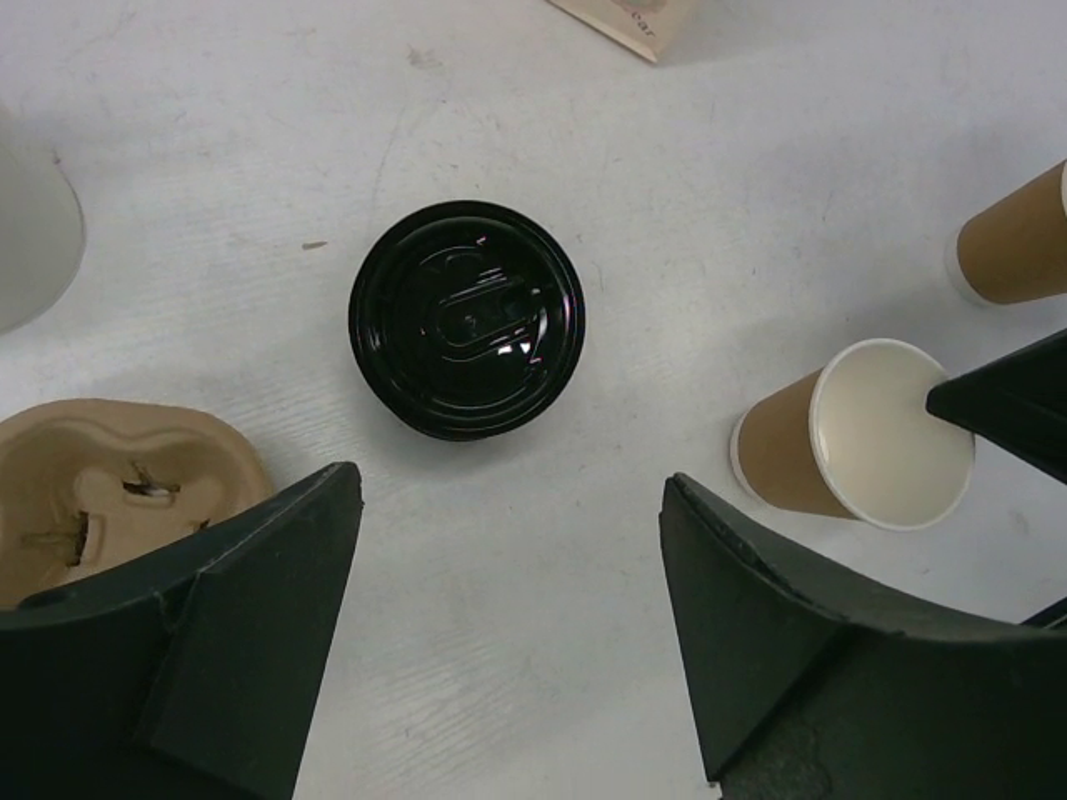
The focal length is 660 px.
- Answer false or true: the lid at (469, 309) is to the left of the brown pulp cup carrier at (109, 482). Format: JSON
- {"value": "false"}
- If the brown pulp cup carrier and the lid traded places, would the lid then be on the right or left of the brown pulp cup carrier in the photo? Format: JSON
- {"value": "left"}
